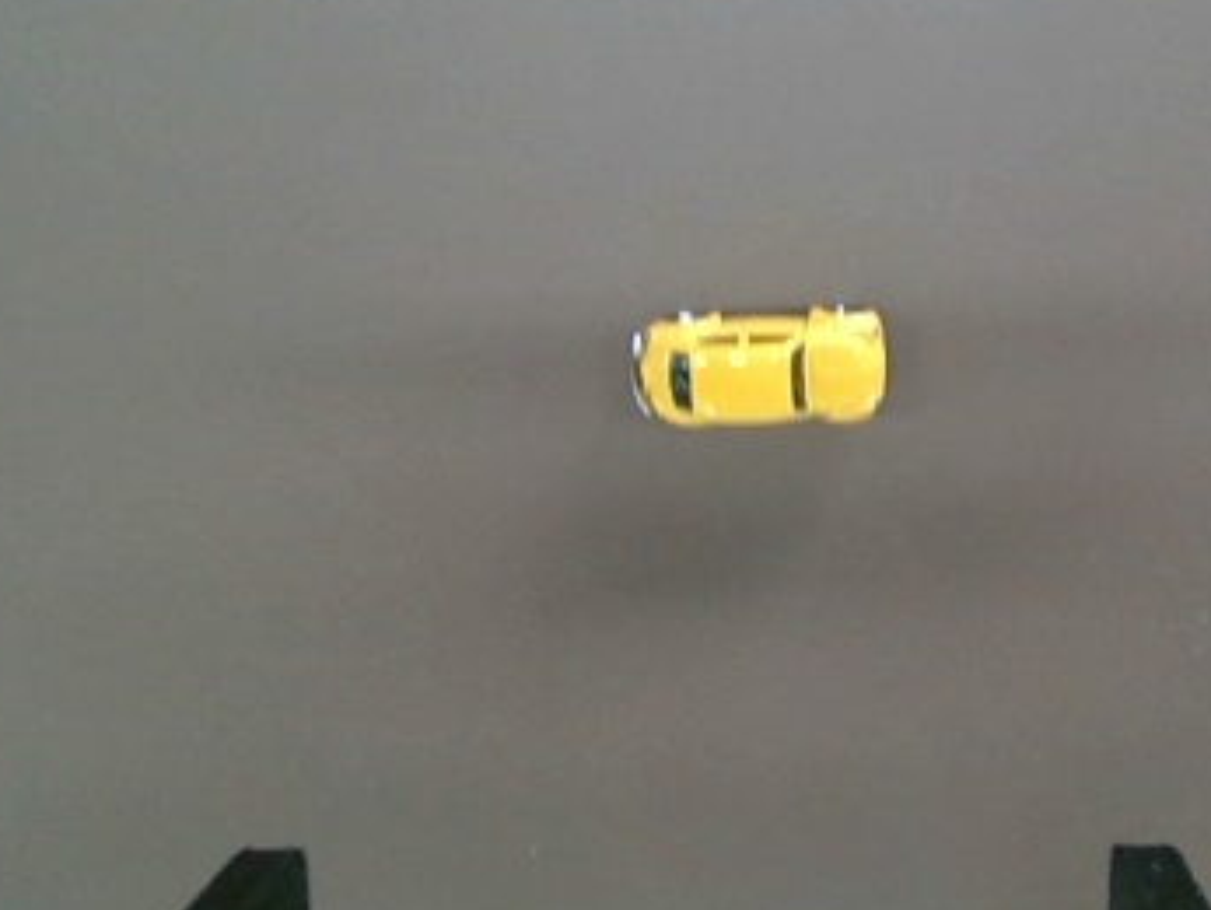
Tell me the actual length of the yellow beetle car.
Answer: 108 mm.
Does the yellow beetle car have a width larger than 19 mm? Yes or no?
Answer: Yes.
